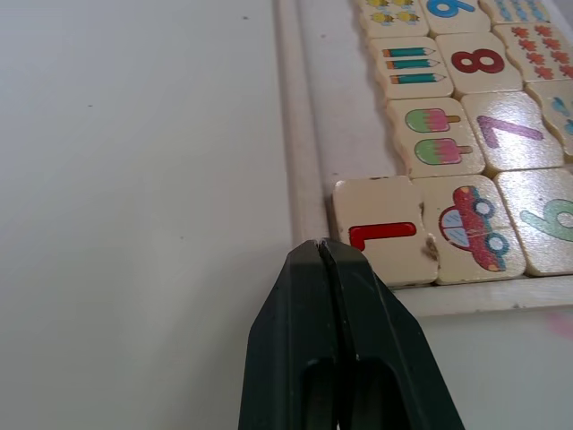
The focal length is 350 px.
the puzzle board located at column 303, row 107 vs pixel column 268, row 270, which is further away
Tell me briefly.
Answer: I think the puzzle board located at column 303, row 107.
Between pixel column 160, row 325 and pixel column 329, row 306, which is at greater depth? Tell me briefly.
Answer: Pixel column 160, row 325 is farther.
Work out how far pixel column 160, row 325 is from pixel column 330, row 73. Tell me briefly.
Answer: Approximately 112 millimeters.
